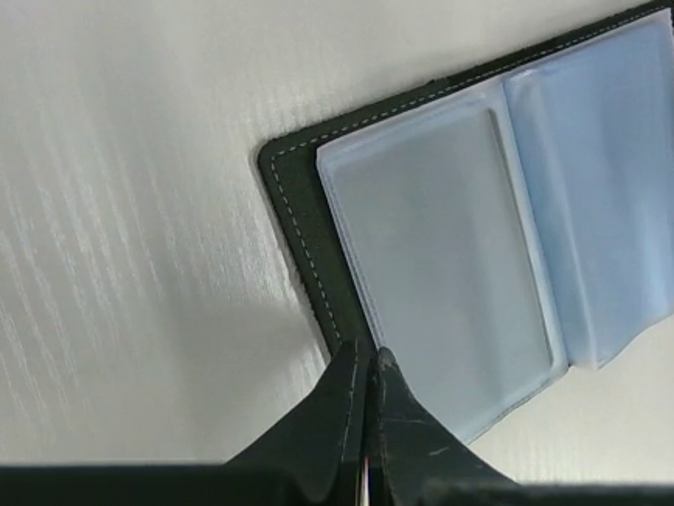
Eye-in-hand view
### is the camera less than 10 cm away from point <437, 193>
Nope.

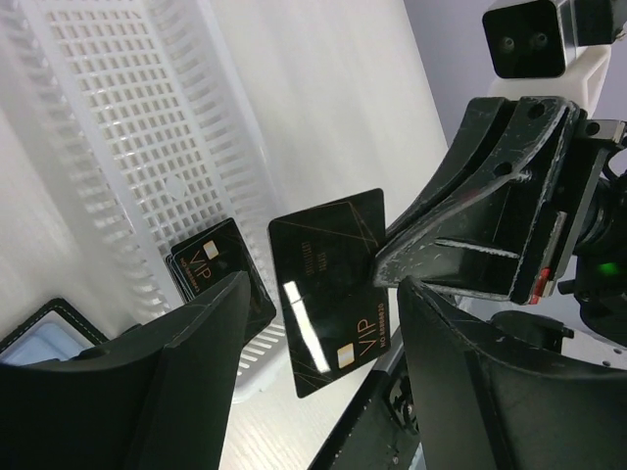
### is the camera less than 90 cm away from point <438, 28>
Yep.

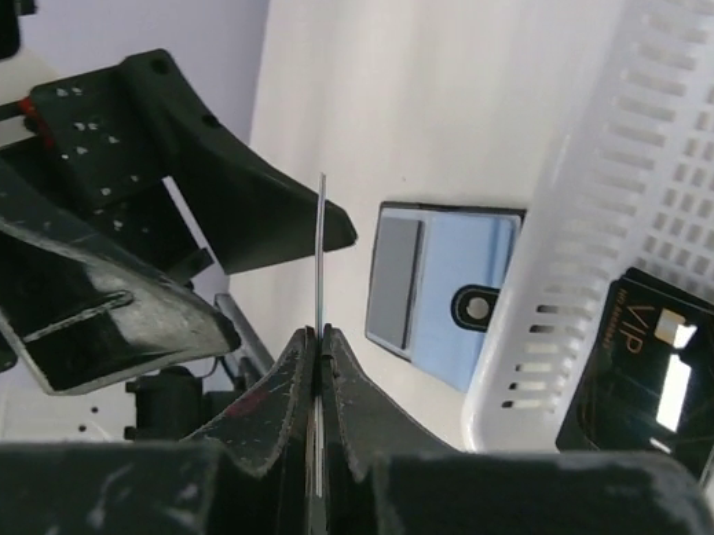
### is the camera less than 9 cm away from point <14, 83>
Nope.

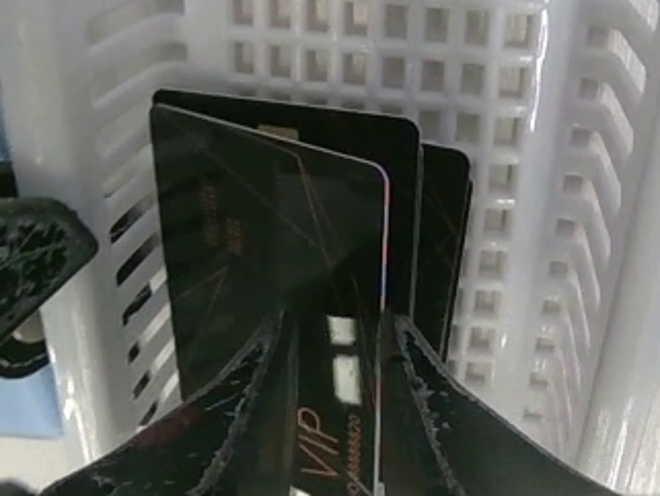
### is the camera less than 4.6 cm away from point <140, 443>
Nope.

